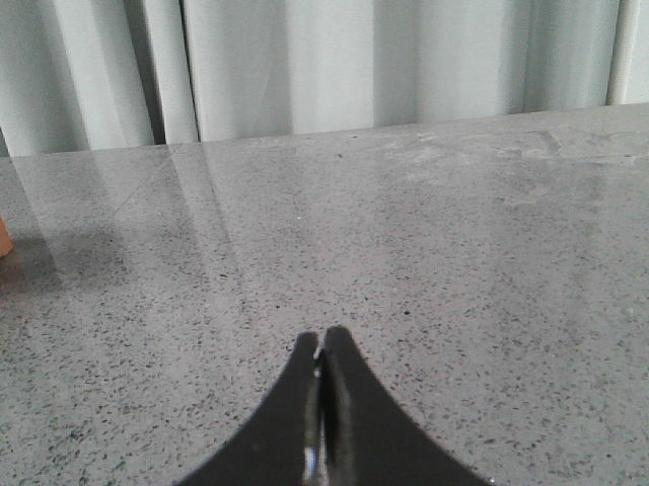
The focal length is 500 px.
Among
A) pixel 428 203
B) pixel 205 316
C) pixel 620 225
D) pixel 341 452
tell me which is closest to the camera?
pixel 341 452

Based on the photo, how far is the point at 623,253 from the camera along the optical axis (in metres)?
0.315

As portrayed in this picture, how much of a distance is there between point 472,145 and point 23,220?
1.486 feet

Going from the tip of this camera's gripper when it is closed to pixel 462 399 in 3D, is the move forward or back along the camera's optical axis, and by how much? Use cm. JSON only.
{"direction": "forward", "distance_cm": 10.1}

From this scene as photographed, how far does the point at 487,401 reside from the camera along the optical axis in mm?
215

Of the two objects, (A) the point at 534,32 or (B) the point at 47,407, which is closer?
(B) the point at 47,407

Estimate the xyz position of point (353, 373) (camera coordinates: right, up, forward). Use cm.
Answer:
(0.6, -2.6, 9.1)

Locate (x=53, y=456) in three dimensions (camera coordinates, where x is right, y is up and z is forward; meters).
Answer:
(-0.111, -0.093, 0.209)

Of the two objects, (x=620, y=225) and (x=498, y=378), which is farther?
(x=620, y=225)

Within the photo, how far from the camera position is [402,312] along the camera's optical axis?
0.912ft

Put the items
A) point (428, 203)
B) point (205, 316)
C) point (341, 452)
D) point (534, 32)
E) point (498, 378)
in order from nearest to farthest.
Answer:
point (341, 452)
point (498, 378)
point (205, 316)
point (428, 203)
point (534, 32)

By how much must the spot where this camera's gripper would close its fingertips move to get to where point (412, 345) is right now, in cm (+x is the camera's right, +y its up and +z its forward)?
(4.3, -2.6, 13.6)

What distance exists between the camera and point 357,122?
65.4cm

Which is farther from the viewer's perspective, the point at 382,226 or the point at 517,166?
the point at 517,166

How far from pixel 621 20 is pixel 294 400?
0.701m

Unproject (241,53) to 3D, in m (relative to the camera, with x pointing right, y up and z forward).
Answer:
(-0.098, 0.220, 0.619)

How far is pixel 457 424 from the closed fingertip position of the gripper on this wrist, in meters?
0.114

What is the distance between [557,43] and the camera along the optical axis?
62.8 centimetres

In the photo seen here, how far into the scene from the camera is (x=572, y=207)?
1.255ft

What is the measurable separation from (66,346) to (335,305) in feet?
0.493

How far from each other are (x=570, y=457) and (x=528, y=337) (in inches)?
2.79

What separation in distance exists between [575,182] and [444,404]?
0.949 ft

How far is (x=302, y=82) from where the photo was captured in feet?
2.098

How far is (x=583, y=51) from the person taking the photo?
62.0 cm

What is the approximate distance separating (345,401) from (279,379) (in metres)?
0.014

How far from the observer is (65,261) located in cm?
37.3

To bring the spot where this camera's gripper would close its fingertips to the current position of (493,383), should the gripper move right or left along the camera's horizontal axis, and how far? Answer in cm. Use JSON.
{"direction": "right", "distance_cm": 7.4}
